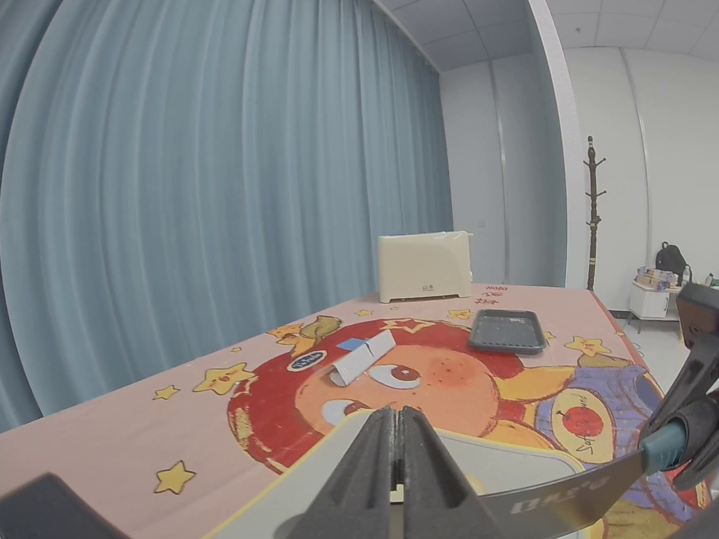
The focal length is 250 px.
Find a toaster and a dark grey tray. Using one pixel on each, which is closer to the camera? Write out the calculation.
Toaster: pixel (429, 264), depth ≈ 56.9 cm
Dark grey tray: pixel (513, 331), depth ≈ 35.1 cm
Compare the depths: 35.1 < 56.9
Closer: dark grey tray
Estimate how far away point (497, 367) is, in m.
0.273
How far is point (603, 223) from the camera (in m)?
1.837
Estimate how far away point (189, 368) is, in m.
0.296
